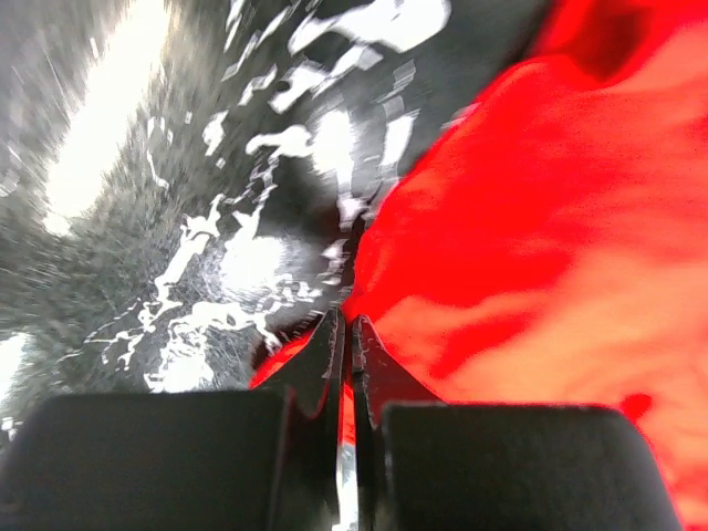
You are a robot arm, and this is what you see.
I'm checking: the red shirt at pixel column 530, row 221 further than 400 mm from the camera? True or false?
False.
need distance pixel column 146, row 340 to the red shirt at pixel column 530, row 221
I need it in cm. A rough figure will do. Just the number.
17
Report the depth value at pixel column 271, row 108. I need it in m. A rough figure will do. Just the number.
0.15
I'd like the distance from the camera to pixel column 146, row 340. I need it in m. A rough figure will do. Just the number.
0.18
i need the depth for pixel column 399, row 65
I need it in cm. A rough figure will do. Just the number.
15
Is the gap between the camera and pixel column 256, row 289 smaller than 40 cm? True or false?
True.
